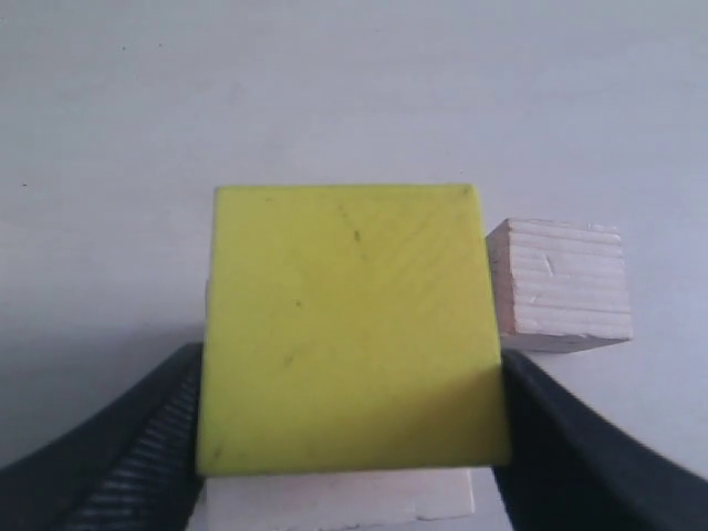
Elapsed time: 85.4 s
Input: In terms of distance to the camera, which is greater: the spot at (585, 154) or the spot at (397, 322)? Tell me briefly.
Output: That's the spot at (585, 154).
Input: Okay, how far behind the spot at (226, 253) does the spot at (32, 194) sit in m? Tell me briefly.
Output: Something like 0.158 meters.
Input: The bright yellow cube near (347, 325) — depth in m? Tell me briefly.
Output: That's 0.100 meters.
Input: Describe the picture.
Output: A gripper's dark, blurry fingers are on either side of a yellow block, with a pale block partly visible beneath it and a small pale wooden block to the right on a light surface.
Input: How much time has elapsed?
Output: 85.4 seconds
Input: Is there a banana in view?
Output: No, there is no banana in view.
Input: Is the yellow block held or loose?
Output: Held between the gripper fingers
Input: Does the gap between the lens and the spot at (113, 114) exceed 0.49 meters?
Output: nope
